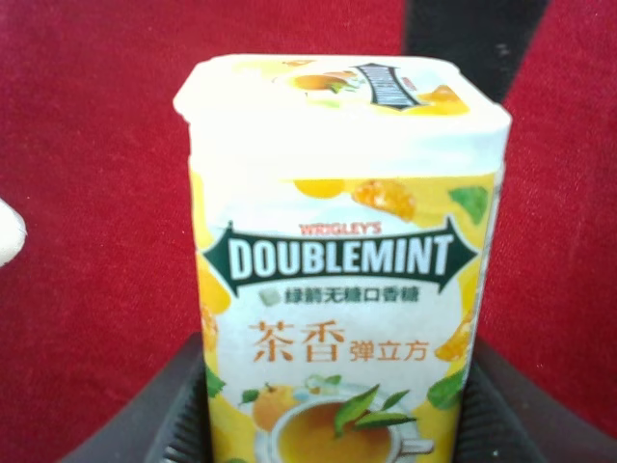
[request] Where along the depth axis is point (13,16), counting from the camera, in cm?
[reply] 48.7 cm
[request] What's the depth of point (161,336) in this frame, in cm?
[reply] 37.1 cm
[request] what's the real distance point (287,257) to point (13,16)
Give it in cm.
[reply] 51.0 cm
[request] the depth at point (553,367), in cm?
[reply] 34.9 cm
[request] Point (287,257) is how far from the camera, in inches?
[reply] 3.0 in
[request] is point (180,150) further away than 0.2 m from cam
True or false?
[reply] True
